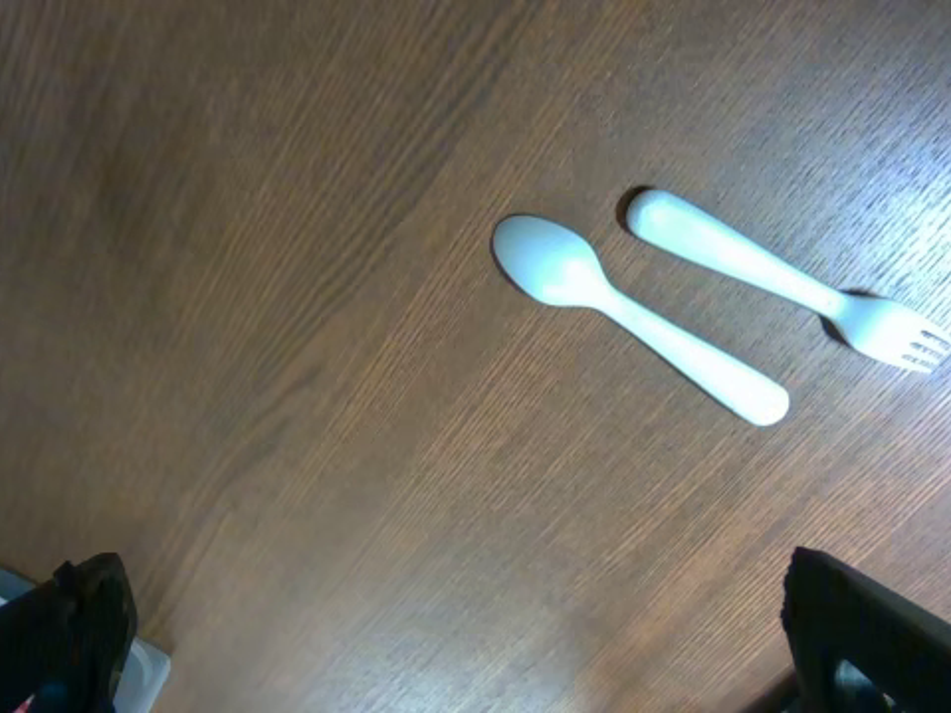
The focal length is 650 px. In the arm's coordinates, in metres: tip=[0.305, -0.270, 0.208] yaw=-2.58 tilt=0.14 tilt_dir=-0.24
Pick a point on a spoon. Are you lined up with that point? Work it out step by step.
Spoon: pixel (547, 258)
Where the gripper would land: (490, 280)
Gap right in the picture ≈ 0.025 m
Gap up in the picture ≈ 0.013 m
Picture right, in the arm's axes = (cos(yaw), sin(yaw)) = (cos(-2.58), sin(-2.58)) = (-0.846, -0.533)
Picture up, in the arm's axes = (-sin(yaw), cos(yaw)) = (0.533, -0.846)
Move = gap right · picture right + gap up · picture up = 0.025 · (-0.846, -0.533) + 0.013 · (0.533, -0.846) = (-0.014, -0.024) m
Goal = tip + move = (0.305, -0.270) + (-0.014, -0.024) = (0.291, -0.294) m
Length of the move = √((-0.014)² + (-0.024)²) = 0.028 m
Lined up (within 0.02 m)? 0.028 ≥ 0.02, so no
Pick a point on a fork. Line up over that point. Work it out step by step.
Fork: pixel (890, 333)
Where the gripper would land: (490, 280)
Gap right in the picture ≈ 0.174 m
Gap up in the picture ≈ -0.018 m
Picture right, in the arm's axes = (cos(yaw), sin(yaw)) = (cos(-2.58), sin(-2.58)) = (-0.846, -0.533)
Picture up, in the arm's axes = (-sin(yaw), cos(yaw)) = (0.533, -0.846)
Move = gap right · picture right + gap up · picture up = 0.174 · (-0.846, -0.533) + (-0.018) · (0.533, -0.846) = (-0.157, -0.078) m
Goal = tip + move = (0.305, -0.270) + (-0.157, -0.078) = (0.148, -0.348) m
Length of the move = √((-0.157)² + (-0.078)²) = 0.175 m
Lined up to begin with (within 0.02 m)? 0.175 ≥ 0.02, so no
